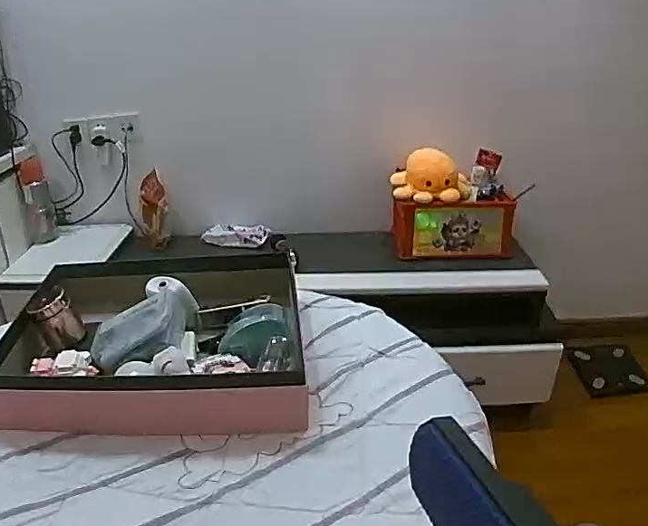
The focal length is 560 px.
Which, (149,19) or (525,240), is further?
(525,240)

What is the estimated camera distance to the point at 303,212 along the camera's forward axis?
1689 mm

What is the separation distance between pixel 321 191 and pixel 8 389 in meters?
1.323

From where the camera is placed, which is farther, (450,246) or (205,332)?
(450,246)

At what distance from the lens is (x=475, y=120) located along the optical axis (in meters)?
1.594

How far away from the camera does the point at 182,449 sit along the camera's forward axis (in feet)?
1.383

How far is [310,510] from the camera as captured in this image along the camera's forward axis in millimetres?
366

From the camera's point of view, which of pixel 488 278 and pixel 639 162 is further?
pixel 639 162

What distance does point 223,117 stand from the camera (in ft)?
5.144

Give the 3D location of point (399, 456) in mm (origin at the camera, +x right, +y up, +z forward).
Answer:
(64, -148, 417)

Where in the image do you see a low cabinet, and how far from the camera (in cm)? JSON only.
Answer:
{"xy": [418, 278], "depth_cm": 141.5}

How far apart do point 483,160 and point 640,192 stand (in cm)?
62.4

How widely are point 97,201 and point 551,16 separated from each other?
153.0 centimetres

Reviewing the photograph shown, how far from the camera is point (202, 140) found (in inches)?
62.75

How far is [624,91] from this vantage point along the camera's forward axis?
1553 millimetres

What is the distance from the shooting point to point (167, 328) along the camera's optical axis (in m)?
0.500

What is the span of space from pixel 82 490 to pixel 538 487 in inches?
48.05

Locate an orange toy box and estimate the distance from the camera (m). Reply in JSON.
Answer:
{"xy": [454, 224], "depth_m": 1.479}

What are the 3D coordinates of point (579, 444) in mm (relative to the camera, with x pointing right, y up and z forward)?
(740, -483, 1391)
